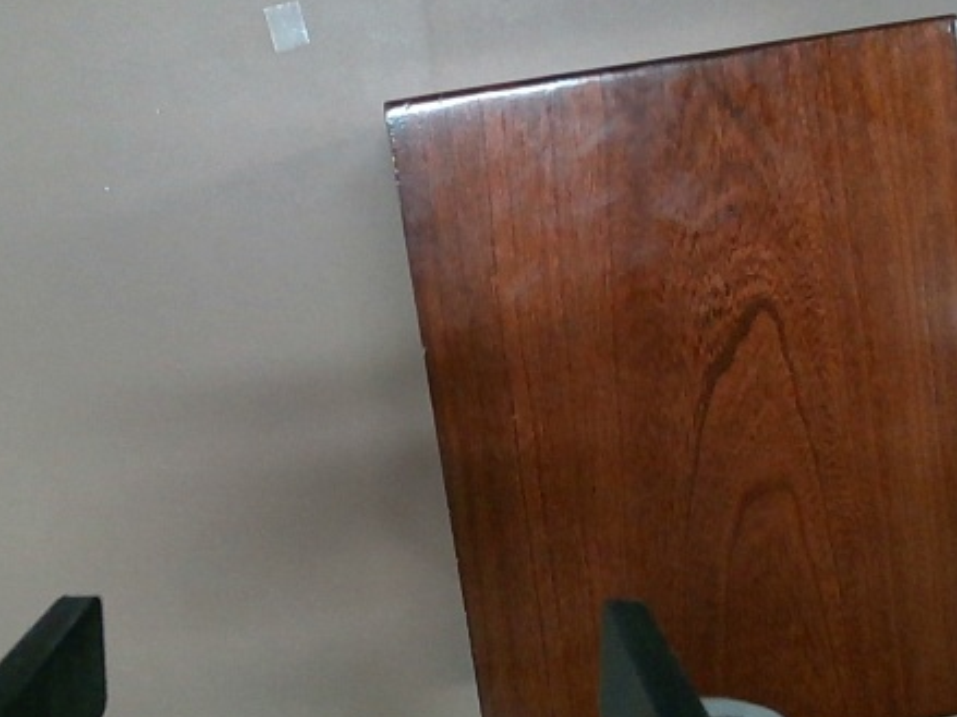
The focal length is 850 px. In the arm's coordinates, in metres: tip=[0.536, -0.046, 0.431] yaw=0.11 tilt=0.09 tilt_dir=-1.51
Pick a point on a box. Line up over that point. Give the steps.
Box: at (694, 378)
Where the gripper would land: (396, 277)
Gap right in the image ≈ 0.142 m
Gap up in the image ≈ -0.017 m
Image right, in the arm's axes = (cos(yaw), sin(yaw)) = (cos(0.11), sin(0.11)) = (0.994, 0.110)
Image up, in the arm's axes = (-sin(yaw), cos(yaw)) = (-0.110, 0.994)
Move = gap right × image right + gap up × image up = 0.142 × (0.994, 0.110) + (-0.017) × (-0.110, 0.994) = (0.143, -0.001) m
New position = tip + move = (0.536, -0.046) + (0.143, -0.001) = (0.679, -0.047) m
Distance to move = √(0.143² + (-0.001)²) = 0.143 m
Lined up before moving (within 0.02 m)? 0.143 ≥ 0.02, so no
